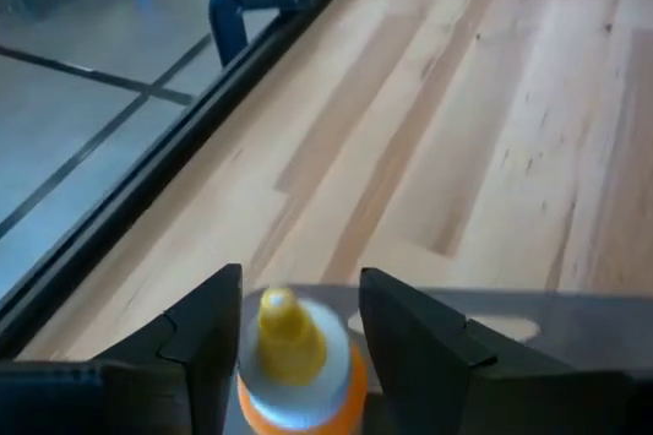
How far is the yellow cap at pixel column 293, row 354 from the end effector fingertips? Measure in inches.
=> 1.2 inches
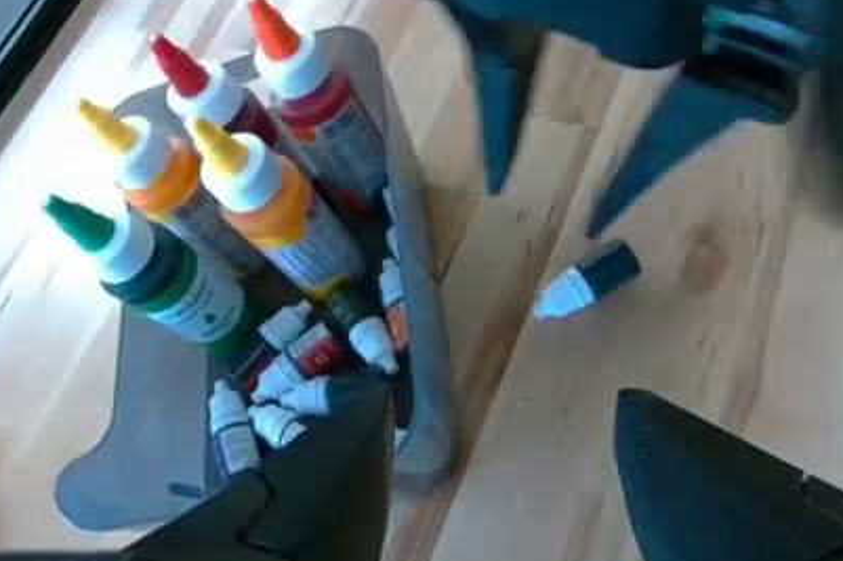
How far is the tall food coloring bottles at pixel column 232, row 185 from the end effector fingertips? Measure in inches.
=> 7.0 inches
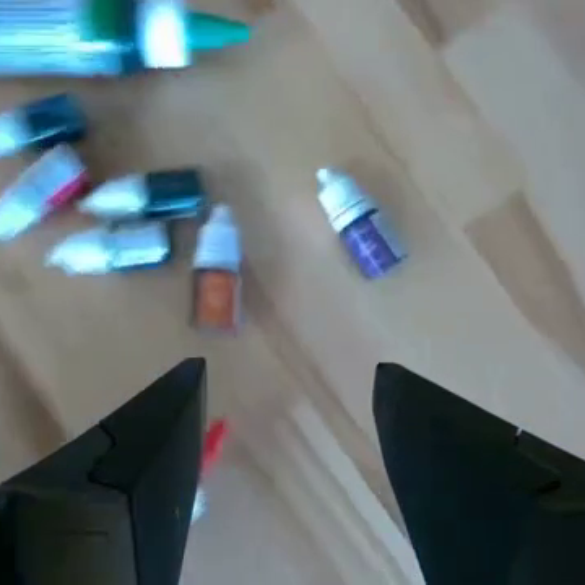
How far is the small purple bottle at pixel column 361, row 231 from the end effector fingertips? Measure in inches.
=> 4.3 inches
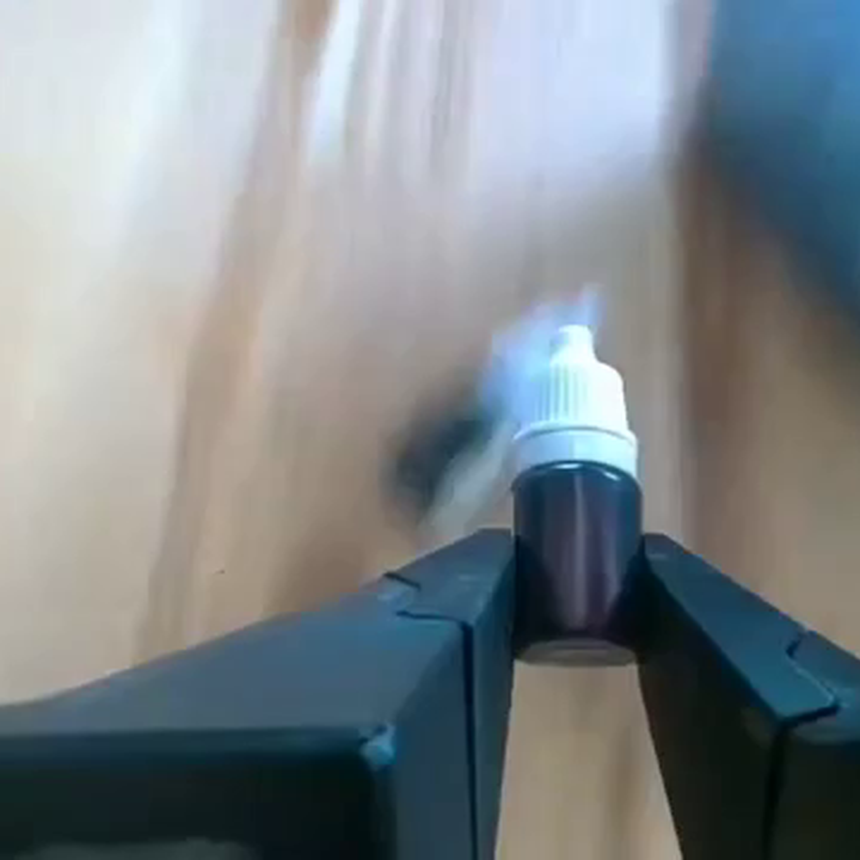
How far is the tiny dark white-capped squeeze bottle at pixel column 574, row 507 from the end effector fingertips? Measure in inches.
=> 0.7 inches
